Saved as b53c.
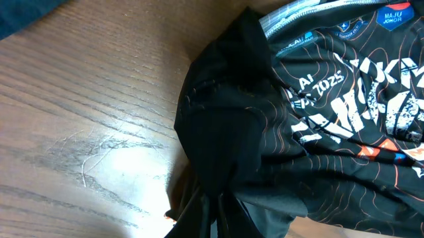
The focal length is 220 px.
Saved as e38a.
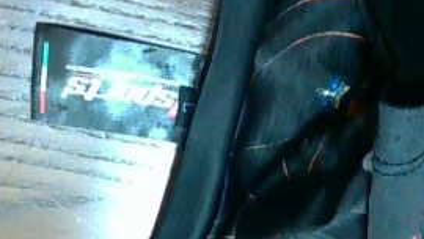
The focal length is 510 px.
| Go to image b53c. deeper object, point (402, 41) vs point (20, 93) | point (402, 41) |
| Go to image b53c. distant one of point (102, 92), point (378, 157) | point (378, 157) |
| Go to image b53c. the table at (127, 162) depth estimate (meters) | 0.19 |
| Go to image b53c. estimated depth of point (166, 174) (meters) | 0.20 |
